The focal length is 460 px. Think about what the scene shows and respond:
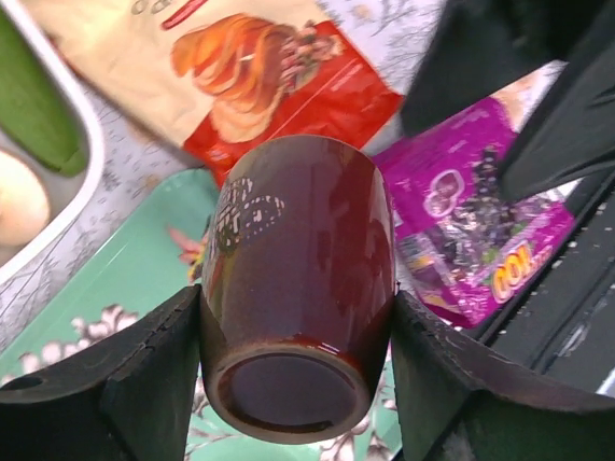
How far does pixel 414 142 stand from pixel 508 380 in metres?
0.32

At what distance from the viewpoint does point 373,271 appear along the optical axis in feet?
0.41

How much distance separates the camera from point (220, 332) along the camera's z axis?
0.367ft

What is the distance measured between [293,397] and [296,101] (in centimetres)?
31.4

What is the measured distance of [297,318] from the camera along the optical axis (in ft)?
0.35

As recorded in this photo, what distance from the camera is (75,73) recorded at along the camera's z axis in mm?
375

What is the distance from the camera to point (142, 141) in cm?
39.0

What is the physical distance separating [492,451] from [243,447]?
373 mm

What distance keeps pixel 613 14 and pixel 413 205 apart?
0.760 ft

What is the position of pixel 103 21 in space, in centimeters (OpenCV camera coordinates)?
(-16.4, -16.8, 37.0)

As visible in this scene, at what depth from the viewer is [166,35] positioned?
365mm

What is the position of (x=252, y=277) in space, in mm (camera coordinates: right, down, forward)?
(-14, 12, 116)

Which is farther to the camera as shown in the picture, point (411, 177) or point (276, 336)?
point (411, 177)

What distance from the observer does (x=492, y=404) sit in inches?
2.62

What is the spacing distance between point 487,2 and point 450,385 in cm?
16.6

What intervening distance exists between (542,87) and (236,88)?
0.988 ft

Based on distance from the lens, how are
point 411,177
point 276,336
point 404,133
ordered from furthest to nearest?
point 411,177 > point 404,133 > point 276,336

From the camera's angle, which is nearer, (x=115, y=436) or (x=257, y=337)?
(x=115, y=436)

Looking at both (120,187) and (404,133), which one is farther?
(120,187)

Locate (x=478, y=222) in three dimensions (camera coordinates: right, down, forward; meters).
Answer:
(0.132, -0.006, 0.360)

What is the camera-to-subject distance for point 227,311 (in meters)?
0.11

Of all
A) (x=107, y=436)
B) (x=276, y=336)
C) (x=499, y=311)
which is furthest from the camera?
(x=499, y=311)

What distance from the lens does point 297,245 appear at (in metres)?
0.12
